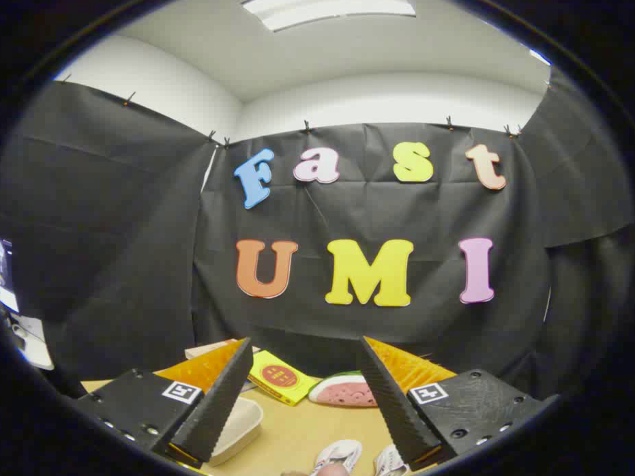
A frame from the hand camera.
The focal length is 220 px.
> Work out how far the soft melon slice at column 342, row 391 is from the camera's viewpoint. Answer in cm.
50.3 centimetres
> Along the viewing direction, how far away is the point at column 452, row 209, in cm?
80.4 centimetres
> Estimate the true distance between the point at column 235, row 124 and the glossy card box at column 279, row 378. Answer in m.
2.143 metres
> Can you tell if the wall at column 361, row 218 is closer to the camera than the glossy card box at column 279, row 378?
no
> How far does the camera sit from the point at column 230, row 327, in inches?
37.9 inches
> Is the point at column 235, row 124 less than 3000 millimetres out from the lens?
yes
